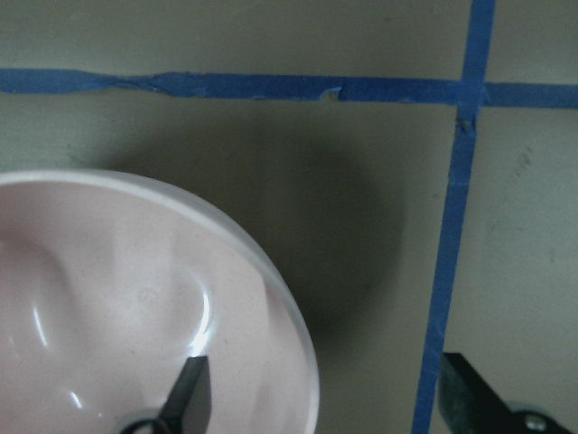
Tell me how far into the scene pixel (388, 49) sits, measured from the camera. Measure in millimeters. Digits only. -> 166
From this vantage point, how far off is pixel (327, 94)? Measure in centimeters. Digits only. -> 17.0
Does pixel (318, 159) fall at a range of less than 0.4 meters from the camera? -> yep
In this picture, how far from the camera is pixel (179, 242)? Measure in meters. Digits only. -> 0.181
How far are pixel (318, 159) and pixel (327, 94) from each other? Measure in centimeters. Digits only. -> 2.7
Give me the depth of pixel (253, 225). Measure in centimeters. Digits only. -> 18.7
